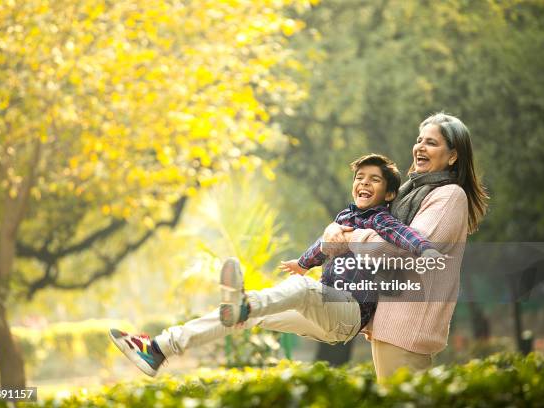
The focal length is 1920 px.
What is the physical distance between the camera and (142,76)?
77.1 feet

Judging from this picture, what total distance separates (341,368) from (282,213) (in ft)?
55.9

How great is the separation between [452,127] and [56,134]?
13992 millimetres

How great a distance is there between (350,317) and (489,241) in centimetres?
2023

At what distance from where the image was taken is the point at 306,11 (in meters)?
30.4

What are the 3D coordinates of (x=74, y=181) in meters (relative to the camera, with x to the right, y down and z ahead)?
(-2.58, -0.29, 25.13)

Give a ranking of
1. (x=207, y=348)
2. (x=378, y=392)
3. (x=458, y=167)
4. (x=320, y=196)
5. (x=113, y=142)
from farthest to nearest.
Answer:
1. (x=320, y=196)
2. (x=113, y=142)
3. (x=207, y=348)
4. (x=458, y=167)
5. (x=378, y=392)

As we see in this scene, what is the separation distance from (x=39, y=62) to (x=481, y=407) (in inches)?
596

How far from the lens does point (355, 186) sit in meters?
9.98

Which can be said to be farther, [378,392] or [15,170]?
[15,170]

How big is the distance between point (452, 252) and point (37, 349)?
1144 inches

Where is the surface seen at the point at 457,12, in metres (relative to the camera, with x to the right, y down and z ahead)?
(2.77, -2.86, 28.69)

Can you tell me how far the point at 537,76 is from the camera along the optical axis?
2854cm

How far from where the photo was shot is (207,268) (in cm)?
1822

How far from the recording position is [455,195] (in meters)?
9.54

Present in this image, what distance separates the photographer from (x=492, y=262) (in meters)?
19.4

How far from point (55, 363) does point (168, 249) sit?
17.4 m

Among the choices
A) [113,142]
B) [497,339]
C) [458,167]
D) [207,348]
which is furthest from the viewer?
[497,339]

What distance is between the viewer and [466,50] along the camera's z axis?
28.4 meters

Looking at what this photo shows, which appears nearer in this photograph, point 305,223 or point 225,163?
point 225,163

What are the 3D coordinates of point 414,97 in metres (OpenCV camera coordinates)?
(2.12, -1.58, 28.58)

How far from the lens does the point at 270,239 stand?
18.3 m

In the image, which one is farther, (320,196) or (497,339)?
(497,339)
